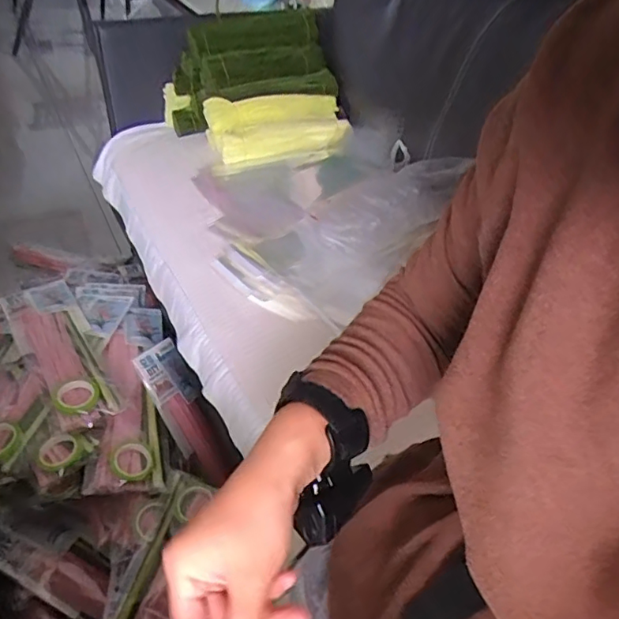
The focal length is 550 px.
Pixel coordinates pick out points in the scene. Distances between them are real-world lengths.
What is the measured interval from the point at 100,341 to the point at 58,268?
710 millimetres

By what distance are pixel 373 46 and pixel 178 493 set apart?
3.440ft

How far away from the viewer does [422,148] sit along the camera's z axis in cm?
111.1

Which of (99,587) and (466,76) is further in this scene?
(466,76)

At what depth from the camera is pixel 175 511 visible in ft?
2.49

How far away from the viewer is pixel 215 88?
4.016 feet

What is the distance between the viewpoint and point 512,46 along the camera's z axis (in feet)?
3.56

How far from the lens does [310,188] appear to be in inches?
45.88

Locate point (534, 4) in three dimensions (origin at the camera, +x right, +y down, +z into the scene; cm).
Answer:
(43.8, -59.3, 107.8)

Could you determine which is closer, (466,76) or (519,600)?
(519,600)

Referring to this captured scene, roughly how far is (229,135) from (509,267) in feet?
3.31

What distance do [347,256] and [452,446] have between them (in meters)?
0.60

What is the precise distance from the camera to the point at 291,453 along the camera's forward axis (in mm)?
331

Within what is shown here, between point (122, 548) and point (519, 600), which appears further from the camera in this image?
point (122, 548)

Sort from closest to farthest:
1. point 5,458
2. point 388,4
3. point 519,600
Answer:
point 519,600 < point 5,458 < point 388,4

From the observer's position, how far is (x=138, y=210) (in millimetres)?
1151

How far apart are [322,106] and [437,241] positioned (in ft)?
3.34

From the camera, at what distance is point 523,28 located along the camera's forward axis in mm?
1085

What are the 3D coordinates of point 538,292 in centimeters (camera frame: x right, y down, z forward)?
(10.6, -0.8, 25.7)

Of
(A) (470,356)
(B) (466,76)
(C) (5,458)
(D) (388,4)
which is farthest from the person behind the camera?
(D) (388,4)

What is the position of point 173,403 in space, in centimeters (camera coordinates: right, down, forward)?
(-20.7, 14.2, 84.4)

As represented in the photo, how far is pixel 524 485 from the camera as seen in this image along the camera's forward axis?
0.26 meters

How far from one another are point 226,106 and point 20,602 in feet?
3.22
